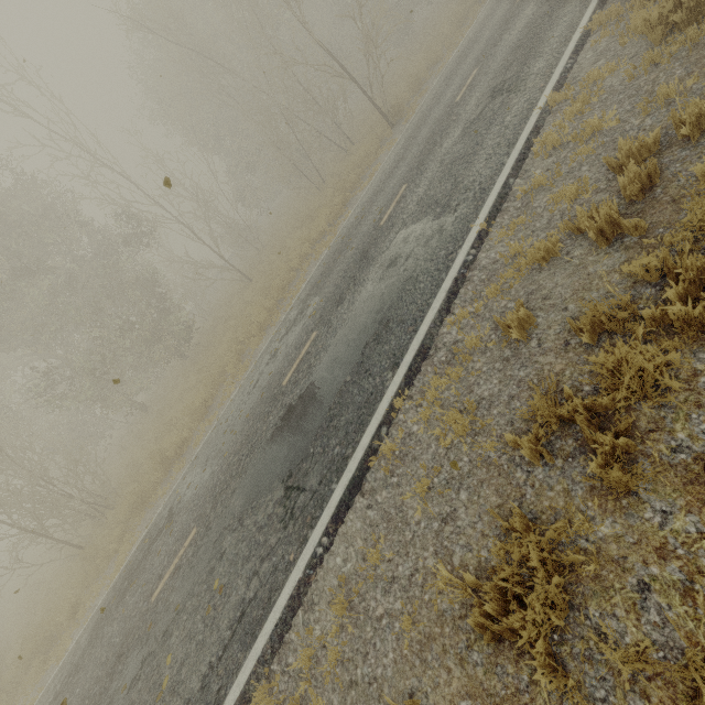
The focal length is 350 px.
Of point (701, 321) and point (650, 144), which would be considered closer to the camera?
point (701, 321)

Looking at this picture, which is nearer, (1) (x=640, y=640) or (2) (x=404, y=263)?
(1) (x=640, y=640)

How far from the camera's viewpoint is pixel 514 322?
4172 millimetres

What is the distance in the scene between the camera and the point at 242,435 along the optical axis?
27.5 ft

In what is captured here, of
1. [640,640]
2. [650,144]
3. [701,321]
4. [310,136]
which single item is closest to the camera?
[640,640]

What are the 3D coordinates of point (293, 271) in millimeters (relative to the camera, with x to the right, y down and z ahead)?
(-2540, -3490, 15195)

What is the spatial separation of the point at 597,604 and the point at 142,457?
17367mm

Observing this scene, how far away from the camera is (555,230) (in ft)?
16.1

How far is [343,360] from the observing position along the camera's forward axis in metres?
6.84

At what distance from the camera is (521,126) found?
6988mm

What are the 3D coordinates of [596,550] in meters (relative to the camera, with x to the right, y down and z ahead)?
(1.85, 1.50, 2.68)

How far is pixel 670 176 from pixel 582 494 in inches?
149

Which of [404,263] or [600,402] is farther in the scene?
[404,263]

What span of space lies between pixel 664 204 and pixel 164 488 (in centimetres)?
1347

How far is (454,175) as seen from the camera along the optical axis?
787 cm

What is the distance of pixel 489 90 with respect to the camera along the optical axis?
916 centimetres

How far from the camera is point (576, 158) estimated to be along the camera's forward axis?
5406mm

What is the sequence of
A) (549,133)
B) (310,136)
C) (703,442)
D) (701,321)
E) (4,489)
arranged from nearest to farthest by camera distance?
(703,442), (701,321), (549,133), (4,489), (310,136)

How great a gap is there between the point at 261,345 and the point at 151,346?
10.9m

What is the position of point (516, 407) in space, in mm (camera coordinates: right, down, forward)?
(1782, 594, 3840)

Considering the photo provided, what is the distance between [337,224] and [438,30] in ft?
54.6

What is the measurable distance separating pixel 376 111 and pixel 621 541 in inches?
1035

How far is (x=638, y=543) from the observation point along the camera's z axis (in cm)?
254
